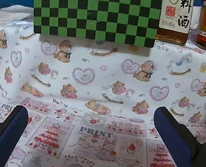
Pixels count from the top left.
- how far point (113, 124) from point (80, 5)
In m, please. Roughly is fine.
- about 0.20 m
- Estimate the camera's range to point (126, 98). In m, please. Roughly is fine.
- about 0.26 m
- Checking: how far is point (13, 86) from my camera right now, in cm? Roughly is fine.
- about 26 cm
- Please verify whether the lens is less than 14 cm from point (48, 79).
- no
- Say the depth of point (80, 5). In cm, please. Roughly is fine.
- about 17 cm
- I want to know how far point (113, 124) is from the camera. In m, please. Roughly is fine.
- about 0.26 m
